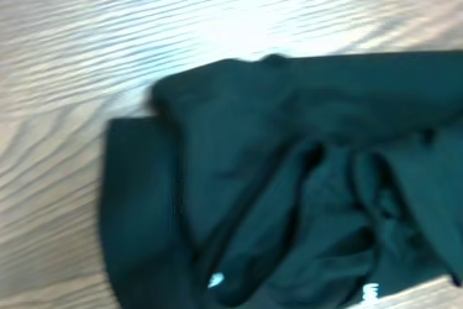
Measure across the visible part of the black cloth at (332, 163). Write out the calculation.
Actual size ≈ 19.7 cm
Edges: (314, 58), (356, 302)
Apparent size = √((356 − 314)² + (302 − 58)²) = 248 px
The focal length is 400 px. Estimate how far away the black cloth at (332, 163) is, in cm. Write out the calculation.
Distance from the camera = focal length × actual size ÷ apparent size = 400 × 19.7 ÷ 248 = 31.8 cm
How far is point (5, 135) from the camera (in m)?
0.29
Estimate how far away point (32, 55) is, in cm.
28.6
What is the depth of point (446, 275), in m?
0.35
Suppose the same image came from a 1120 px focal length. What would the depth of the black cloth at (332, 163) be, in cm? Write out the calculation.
Distance from the camera = focal length × actual size ÷ apparent size = 1120 × 19.7 ÷ 248 = 89.0 cm
